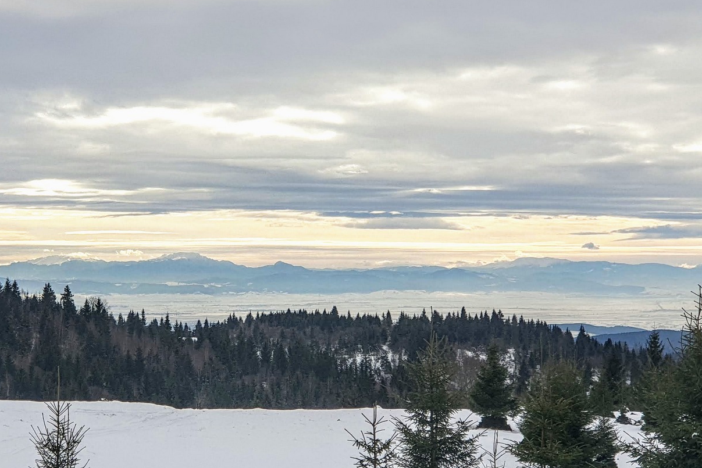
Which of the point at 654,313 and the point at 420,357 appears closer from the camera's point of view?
the point at 420,357

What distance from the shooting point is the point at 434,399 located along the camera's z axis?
63.3ft

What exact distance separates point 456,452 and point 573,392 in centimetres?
1420

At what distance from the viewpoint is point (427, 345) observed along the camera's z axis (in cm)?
2365

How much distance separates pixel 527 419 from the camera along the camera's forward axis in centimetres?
2383

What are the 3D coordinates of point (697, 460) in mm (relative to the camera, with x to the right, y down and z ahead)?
(8547, 5652, 19237)

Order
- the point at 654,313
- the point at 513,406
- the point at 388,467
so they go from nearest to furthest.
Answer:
1. the point at 388,467
2. the point at 654,313
3. the point at 513,406

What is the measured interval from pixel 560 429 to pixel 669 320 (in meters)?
6.50

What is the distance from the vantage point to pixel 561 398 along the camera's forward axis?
26762mm

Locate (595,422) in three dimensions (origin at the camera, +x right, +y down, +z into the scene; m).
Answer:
(17.02, 13.34, 53.62)

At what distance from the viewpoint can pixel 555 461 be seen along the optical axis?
68.8ft

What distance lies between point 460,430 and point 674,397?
5.65m

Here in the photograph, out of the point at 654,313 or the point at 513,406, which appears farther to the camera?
the point at 513,406

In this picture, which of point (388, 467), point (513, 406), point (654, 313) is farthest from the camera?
point (513, 406)

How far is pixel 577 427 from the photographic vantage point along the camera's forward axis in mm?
28374

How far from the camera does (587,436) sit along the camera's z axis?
92.7 ft

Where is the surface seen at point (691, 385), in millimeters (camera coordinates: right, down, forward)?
(8621, 3885, 19730)

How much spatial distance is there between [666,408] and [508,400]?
29.6 m

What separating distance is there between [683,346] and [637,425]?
109 feet

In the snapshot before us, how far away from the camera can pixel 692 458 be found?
63.3ft

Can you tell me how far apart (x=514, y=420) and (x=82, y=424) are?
32300 millimetres

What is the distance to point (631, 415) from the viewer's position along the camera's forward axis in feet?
211
